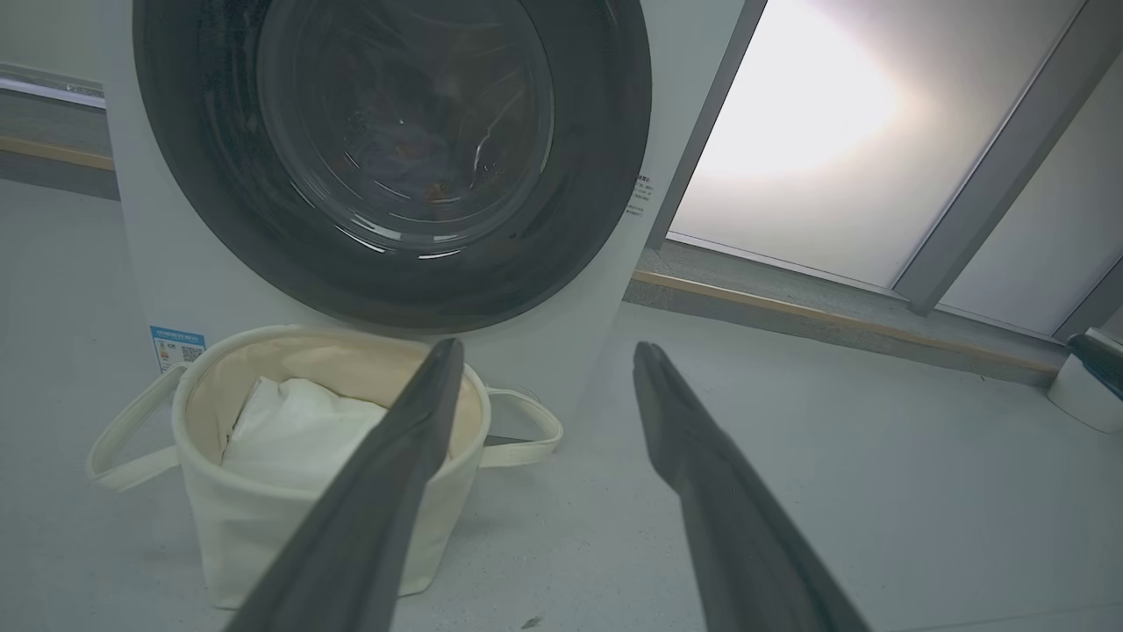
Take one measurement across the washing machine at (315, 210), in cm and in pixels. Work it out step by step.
Real span ≈ 60.3 cm
Edges: (123, 210), (657, 210)
Apparent span = 657 − 123 = 534 px
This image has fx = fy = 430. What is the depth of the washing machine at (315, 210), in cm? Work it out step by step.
Depth = focal length × real span / apparent span = 430 × 60.3 / 534 = 48.6 cm
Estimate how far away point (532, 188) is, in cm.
48.6
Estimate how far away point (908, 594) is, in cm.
67.8
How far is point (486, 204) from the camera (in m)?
0.512
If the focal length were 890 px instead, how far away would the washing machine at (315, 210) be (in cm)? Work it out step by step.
Depth = focal length × real span / apparent span = 890 × 60.3 / 534 = 100.5 cm
